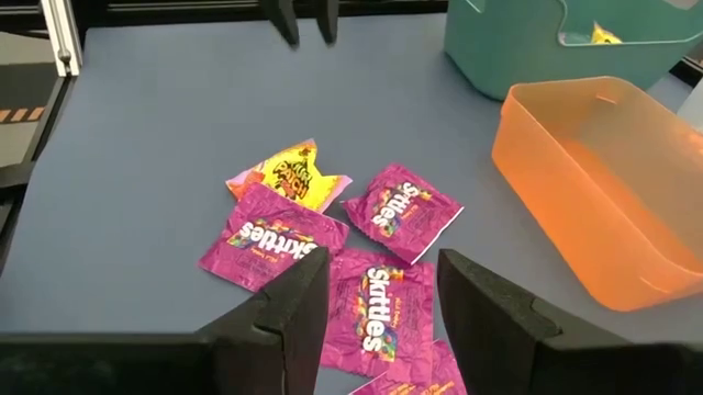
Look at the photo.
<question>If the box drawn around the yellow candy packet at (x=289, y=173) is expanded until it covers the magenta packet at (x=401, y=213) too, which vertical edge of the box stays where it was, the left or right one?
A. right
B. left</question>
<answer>B.</answer>
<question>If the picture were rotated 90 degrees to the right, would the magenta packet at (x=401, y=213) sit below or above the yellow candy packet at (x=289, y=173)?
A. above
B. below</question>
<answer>B.</answer>
